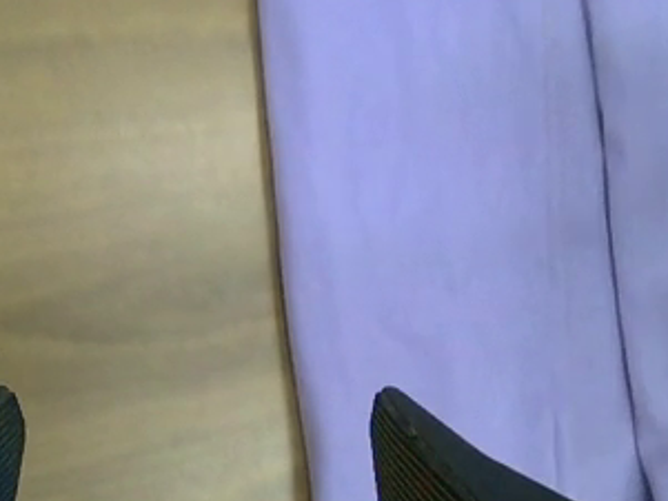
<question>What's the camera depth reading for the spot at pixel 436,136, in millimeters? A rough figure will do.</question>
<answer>About 311 millimeters</answer>
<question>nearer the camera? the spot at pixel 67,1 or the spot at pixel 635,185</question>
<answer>The spot at pixel 67,1</answer>
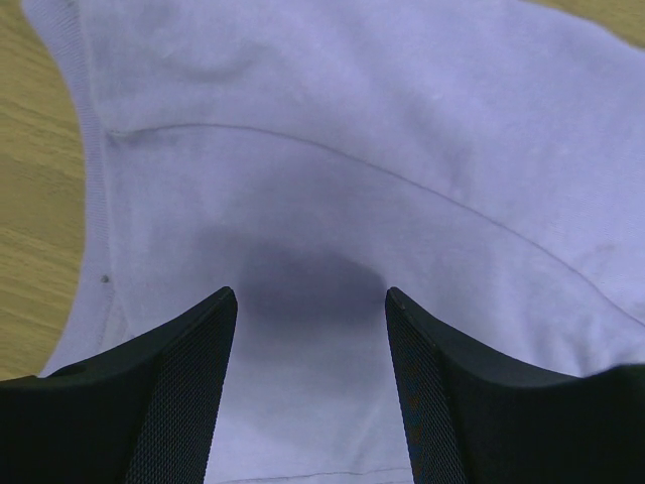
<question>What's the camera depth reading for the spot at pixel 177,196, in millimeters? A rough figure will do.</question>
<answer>About 158 millimeters</answer>
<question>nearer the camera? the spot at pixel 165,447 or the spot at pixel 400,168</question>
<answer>The spot at pixel 165,447</answer>
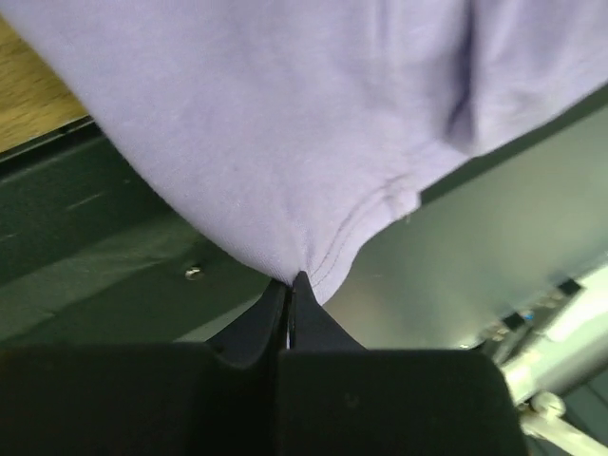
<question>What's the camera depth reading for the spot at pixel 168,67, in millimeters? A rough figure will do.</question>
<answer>About 113 millimeters</answer>
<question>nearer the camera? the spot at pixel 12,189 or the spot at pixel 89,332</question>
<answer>The spot at pixel 12,189</answer>
